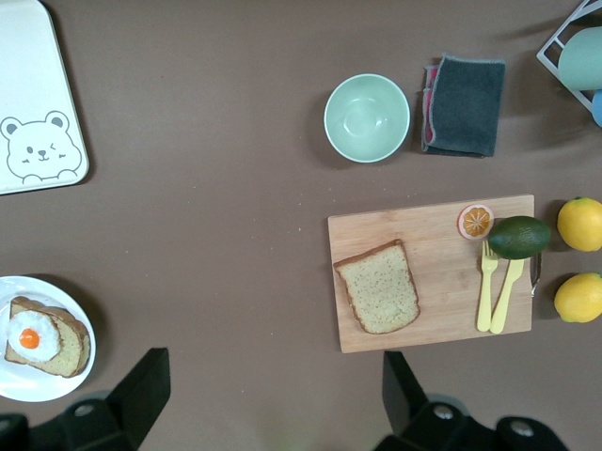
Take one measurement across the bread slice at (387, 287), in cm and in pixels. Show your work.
Real size ≈ 10.8 cm
Edge pixels: (349, 303), (412, 278)
Apparent size = √((412 − 349)² + (303 − 278)²) = 68 px
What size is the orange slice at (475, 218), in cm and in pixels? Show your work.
Real size ≈ 5.6 cm
Edge pixels: (475, 204), (475, 239)
Apparent size = 239 − 204 = 35 px
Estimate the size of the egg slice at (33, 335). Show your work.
Real size ≈ 8.5 cm
Edge pixels: (33, 311), (33, 361)
Apparent size = 361 − 311 = 50 px
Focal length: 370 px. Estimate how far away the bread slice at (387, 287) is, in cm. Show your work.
Distance = focal length × real size ÷ apparent size = 370 × 10.8 ÷ 68 = 58.8 cm
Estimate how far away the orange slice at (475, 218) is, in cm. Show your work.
Distance = focal length × real size ÷ apparent size = 370 × 5.6 ÷ 35 = 59.2 cm
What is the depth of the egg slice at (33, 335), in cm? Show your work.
Distance = focal length × real size ÷ apparent size = 370 × 8.5 ÷ 50 = 62.9 cm
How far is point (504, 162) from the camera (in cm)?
57.2
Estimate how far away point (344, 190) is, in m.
0.580
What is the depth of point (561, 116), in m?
0.559
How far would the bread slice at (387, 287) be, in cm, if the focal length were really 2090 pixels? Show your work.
Distance = focal length × real size ÷ apparent size = 2090 × 10.8 ÷ 68 = 331.9 cm
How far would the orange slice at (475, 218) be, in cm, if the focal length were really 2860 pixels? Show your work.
Distance = focal length × real size ÷ apparent size = 2860 × 5.6 ÷ 35 = 457.6 cm
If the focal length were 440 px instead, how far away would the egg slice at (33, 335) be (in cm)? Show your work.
Distance = focal length × real size ÷ apparent size = 440 × 8.5 ÷ 50 = 74.8 cm
